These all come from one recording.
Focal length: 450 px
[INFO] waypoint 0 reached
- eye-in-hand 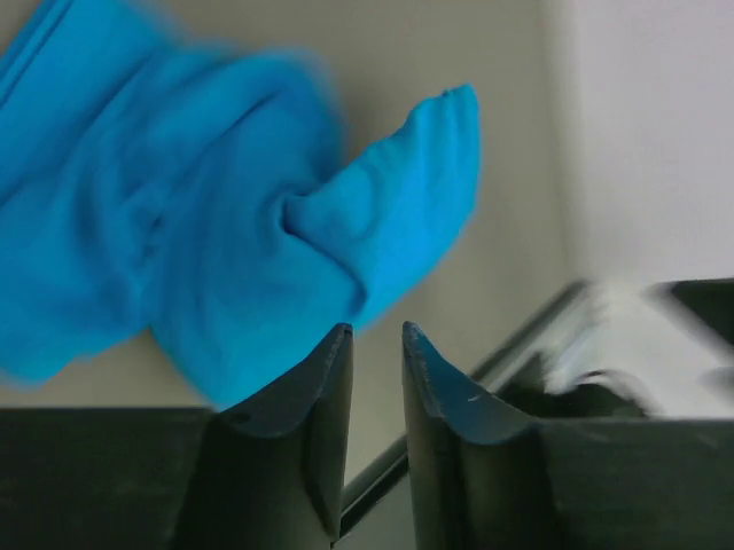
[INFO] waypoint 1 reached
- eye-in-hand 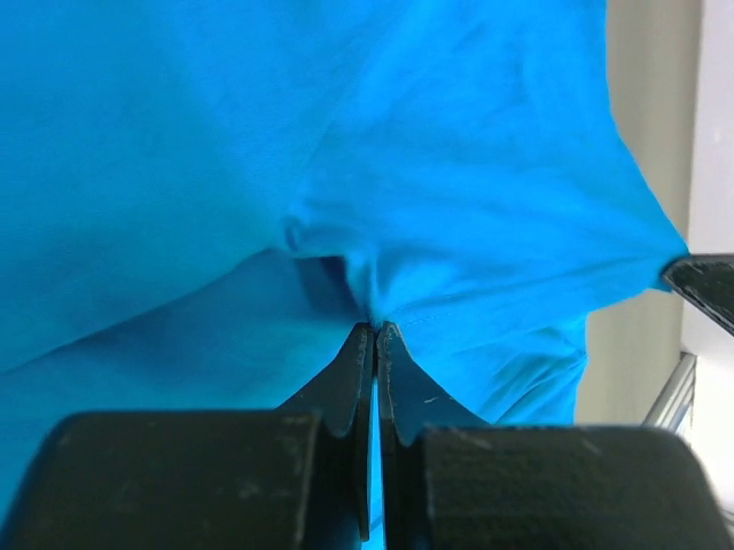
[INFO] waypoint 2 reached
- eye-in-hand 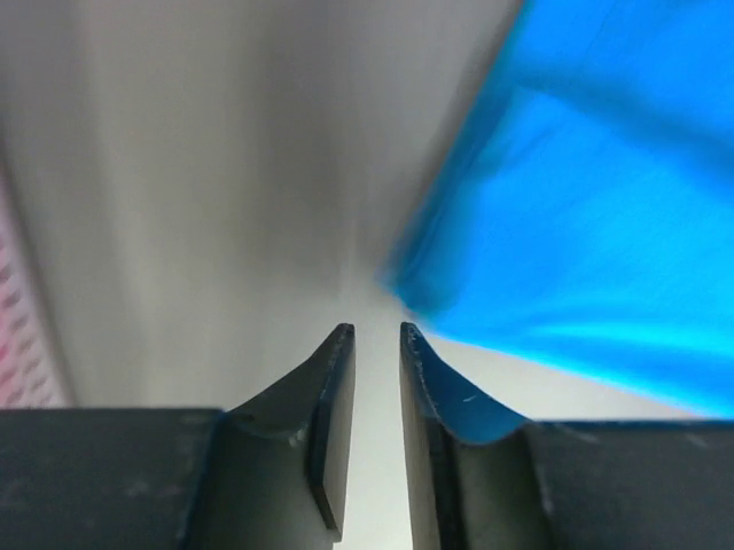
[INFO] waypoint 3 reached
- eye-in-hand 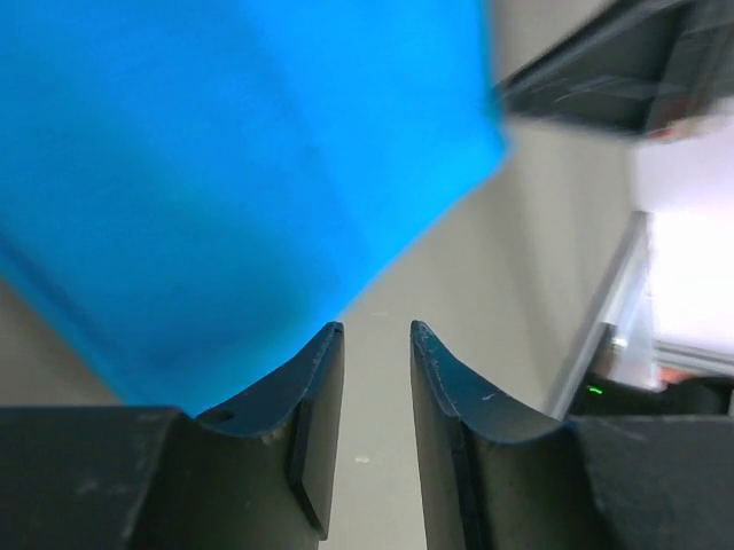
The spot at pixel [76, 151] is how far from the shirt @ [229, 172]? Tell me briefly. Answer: Somewhere around 5 cm.
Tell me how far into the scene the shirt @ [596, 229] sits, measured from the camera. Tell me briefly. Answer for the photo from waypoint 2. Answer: Somewhere near 14 cm.
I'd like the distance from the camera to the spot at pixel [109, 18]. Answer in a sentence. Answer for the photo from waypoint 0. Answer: I'd say 21 cm.
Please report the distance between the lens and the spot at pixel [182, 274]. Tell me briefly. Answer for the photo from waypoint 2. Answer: Maybe 16 cm.
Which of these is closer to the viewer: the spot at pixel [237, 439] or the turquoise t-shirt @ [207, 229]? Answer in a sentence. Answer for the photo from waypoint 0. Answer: The spot at pixel [237, 439] is closest.
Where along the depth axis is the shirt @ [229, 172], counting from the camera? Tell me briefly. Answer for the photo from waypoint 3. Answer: Close to 15 cm.
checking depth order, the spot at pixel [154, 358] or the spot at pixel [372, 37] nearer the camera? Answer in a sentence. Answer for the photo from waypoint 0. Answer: The spot at pixel [154, 358] is closer.
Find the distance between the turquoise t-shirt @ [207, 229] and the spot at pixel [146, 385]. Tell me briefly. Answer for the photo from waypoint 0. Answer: Just about 10 cm.
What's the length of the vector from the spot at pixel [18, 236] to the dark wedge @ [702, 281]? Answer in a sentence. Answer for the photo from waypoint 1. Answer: It's about 25 cm.
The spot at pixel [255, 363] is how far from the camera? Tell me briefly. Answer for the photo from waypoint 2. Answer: Roughly 19 cm from the viewpoint.
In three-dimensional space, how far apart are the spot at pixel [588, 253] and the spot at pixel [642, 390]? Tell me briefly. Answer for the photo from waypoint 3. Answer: About 17 cm.
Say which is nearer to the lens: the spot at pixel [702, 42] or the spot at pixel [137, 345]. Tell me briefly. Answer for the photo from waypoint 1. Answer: Going with the spot at pixel [137, 345].
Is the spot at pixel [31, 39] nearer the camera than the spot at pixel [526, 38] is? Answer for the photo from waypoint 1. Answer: Yes
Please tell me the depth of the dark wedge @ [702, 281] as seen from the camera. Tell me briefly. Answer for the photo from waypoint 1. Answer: Roughly 20 cm.
